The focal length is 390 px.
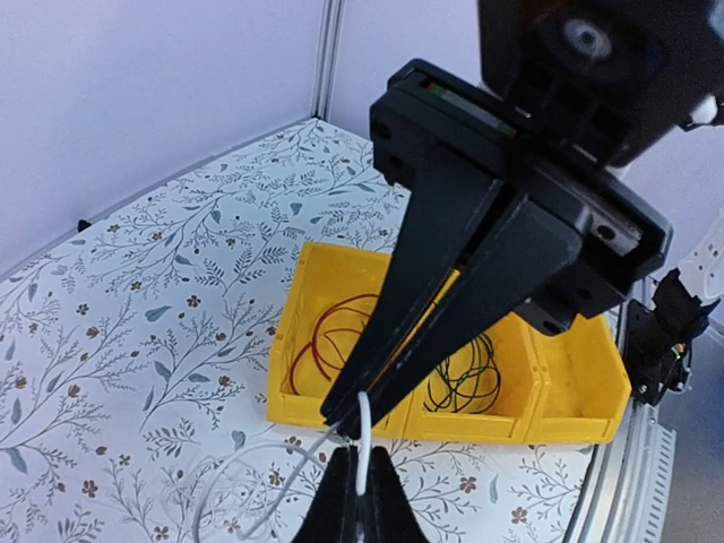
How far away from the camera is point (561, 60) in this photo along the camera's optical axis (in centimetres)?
5.3

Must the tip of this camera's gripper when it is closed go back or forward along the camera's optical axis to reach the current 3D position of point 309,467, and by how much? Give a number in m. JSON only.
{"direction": "forward", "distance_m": 0.215}

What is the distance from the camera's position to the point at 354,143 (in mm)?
743

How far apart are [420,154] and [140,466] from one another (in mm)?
344

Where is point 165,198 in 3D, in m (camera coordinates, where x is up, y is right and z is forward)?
(0.103, -0.295, 0.535)

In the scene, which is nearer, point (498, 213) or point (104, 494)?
point (498, 213)

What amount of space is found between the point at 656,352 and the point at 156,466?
2.030 ft

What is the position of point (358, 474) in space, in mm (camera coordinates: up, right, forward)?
(-48, 0, 80)

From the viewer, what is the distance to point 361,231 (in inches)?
21.61

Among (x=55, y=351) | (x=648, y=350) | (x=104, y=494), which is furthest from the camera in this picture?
(x=648, y=350)

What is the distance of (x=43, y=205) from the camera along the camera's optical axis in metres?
0.415

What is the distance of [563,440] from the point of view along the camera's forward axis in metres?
0.328

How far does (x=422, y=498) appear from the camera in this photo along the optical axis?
302 millimetres

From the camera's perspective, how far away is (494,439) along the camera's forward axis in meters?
0.320

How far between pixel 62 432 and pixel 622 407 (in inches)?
22.37

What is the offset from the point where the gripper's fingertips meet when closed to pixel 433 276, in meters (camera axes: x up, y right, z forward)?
(0.049, 0.018, 0.001)

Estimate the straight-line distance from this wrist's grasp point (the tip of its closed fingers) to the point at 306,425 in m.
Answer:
0.237

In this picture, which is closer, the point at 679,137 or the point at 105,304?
the point at 105,304

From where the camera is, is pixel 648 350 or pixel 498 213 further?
pixel 648 350

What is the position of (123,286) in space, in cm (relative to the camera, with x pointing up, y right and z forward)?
(-2.5, -28.4, 40.9)

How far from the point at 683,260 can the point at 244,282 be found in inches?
21.64

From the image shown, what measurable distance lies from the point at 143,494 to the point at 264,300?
0.250 metres

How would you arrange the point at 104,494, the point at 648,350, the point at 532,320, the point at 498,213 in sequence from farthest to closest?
the point at 648,350 → the point at 104,494 → the point at 532,320 → the point at 498,213

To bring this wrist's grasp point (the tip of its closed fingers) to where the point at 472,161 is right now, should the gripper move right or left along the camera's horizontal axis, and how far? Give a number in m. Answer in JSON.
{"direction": "right", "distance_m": 0.030}

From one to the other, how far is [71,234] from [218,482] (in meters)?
0.425

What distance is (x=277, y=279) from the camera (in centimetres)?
46.0

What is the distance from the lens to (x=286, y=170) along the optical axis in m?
0.634
